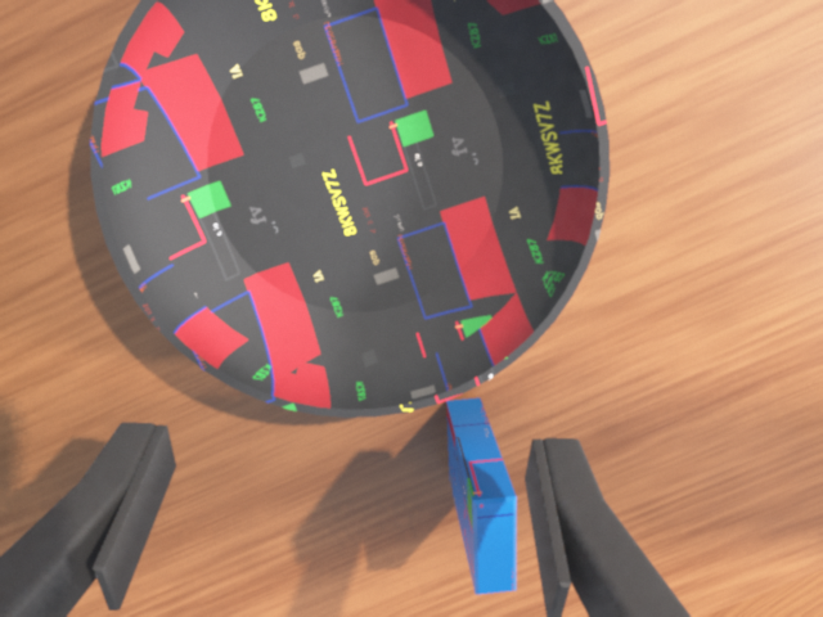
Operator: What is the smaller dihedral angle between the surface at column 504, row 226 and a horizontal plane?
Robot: approx. 31 deg
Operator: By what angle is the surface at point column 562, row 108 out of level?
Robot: approx. 53 deg
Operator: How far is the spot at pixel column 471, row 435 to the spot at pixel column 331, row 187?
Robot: approx. 7.7 centimeters
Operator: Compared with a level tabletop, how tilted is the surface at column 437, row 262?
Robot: approx. 0 deg
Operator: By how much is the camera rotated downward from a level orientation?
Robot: approx. 68 deg
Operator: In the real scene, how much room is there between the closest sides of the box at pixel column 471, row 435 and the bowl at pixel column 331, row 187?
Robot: approx. 1.7 centimeters
